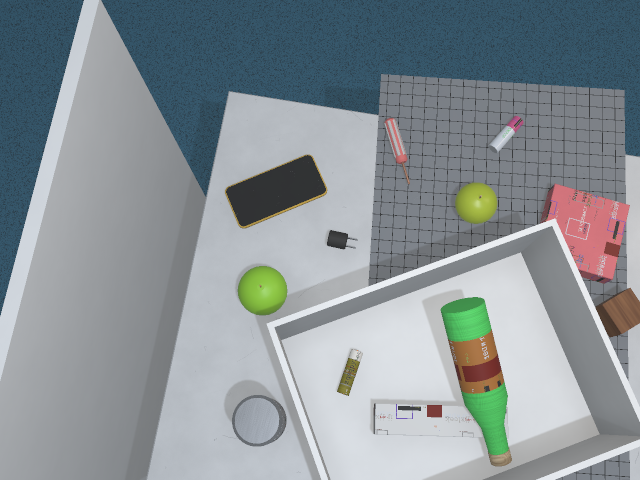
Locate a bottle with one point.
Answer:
(479, 371)

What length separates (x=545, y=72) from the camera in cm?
207.3

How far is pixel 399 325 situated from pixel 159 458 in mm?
397

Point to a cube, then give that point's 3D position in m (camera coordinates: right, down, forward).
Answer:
(619,312), at (0.427, 0.103, 1.117)

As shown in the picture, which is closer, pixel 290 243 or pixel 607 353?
pixel 607 353

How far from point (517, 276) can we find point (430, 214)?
16.0cm

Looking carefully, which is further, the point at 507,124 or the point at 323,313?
the point at 507,124

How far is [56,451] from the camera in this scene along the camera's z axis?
117.3 cm

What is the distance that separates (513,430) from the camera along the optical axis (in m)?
1.126

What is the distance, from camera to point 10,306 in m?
0.952

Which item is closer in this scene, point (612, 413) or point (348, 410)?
point (612, 413)

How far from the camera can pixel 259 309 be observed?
3.672ft

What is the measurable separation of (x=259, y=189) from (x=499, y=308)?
1.327 ft

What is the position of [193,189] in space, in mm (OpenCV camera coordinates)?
(-294, -117, 1820)

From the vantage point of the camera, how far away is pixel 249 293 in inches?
43.85

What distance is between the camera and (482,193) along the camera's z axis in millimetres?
1150

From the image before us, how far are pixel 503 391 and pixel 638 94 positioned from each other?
4.288ft

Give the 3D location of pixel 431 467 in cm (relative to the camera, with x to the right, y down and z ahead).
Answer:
(15.9, 32.4, 111.5)

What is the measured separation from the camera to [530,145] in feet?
4.021
